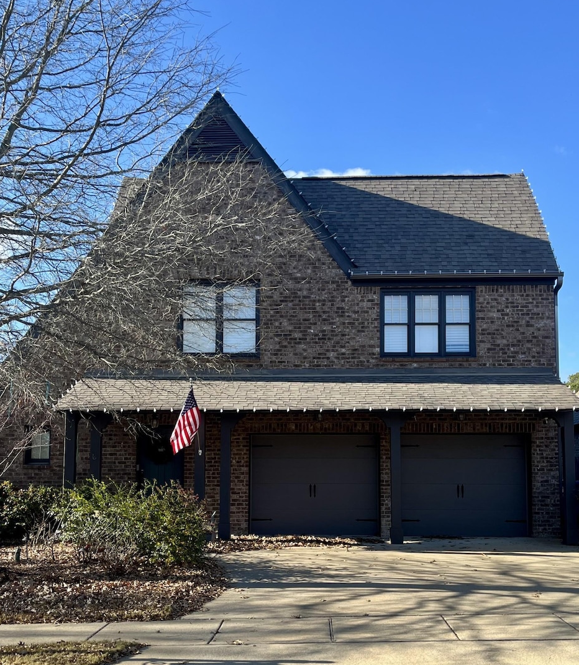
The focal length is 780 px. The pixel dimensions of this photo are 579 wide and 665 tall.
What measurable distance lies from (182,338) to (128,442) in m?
2.69

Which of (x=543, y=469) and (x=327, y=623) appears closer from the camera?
(x=327, y=623)

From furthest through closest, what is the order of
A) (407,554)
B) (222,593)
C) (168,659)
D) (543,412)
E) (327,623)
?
(543,412)
(407,554)
(222,593)
(327,623)
(168,659)

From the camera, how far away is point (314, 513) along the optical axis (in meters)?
17.4

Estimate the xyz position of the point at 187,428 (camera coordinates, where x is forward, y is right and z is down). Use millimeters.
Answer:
(14171, -1853, 1756)

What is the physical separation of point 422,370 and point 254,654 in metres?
10.5

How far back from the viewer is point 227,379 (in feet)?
55.9

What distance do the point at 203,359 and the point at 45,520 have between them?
4.22 m

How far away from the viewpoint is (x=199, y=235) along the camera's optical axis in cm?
1090

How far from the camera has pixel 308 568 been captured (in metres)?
12.4

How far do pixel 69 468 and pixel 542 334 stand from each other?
10.6 metres

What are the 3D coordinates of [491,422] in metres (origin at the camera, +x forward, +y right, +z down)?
(17.10, 4.44, 1.96)

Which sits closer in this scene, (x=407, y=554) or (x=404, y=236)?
(x=407, y=554)

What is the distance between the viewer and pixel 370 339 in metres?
17.4

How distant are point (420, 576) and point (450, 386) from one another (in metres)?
5.64

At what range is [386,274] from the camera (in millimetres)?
17288

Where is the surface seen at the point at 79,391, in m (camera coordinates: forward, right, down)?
(16.59, -4.48, 1.26)

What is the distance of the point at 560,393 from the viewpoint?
52.2 ft

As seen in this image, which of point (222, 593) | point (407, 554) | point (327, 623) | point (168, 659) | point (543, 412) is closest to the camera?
point (168, 659)

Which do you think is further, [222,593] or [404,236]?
[404,236]

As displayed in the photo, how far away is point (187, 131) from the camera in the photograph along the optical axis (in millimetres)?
13078

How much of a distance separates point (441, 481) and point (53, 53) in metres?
11.9

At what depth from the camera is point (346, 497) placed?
17343 millimetres
